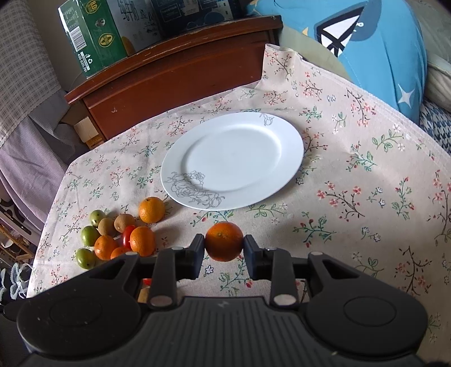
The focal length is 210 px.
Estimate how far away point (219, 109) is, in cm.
40.8
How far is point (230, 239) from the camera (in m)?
0.135
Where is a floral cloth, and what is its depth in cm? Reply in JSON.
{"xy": [367, 199], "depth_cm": 19.6}
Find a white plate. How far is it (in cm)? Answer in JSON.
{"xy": [230, 162], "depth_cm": 28.9}
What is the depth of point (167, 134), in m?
0.395
